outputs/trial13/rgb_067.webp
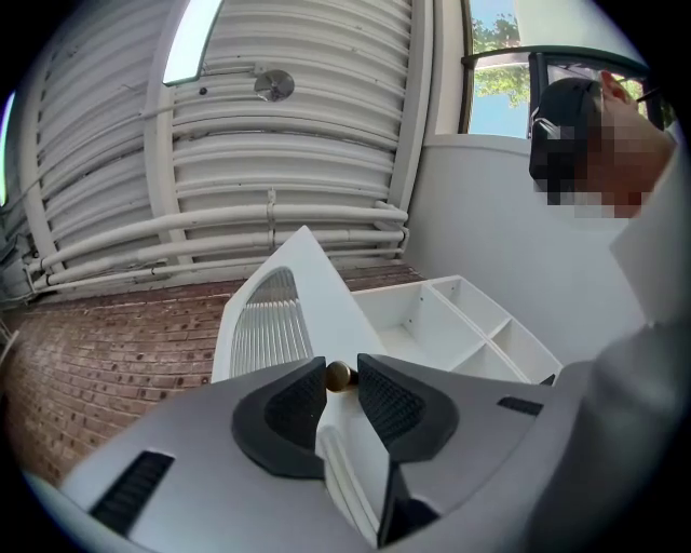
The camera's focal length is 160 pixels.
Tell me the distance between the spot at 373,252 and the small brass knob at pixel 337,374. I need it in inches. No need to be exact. 49
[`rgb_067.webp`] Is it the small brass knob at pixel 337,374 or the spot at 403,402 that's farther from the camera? small brass knob at pixel 337,374
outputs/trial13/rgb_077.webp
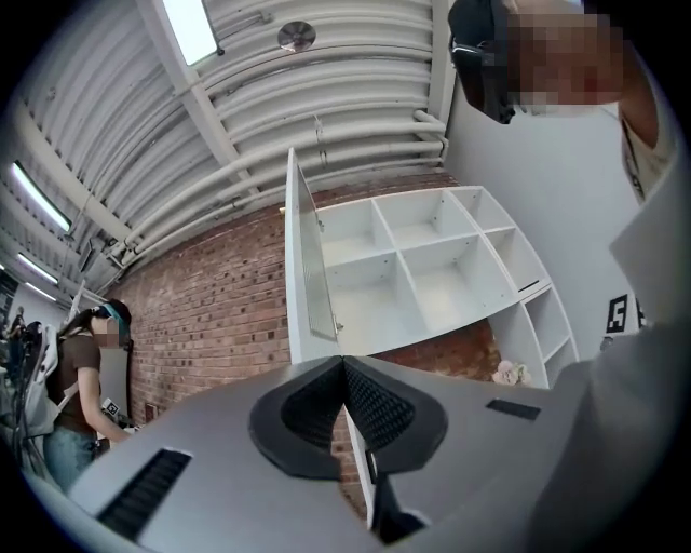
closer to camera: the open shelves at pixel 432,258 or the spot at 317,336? spot at 317,336
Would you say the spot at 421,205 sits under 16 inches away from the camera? No.
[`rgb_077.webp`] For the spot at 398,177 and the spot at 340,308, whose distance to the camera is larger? spot at 398,177
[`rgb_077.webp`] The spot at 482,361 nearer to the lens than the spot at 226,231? Yes.
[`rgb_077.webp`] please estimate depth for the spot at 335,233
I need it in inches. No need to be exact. 35
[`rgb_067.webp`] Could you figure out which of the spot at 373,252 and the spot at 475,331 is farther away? spot at 373,252
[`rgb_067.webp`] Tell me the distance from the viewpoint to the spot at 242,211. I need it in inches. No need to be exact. 31
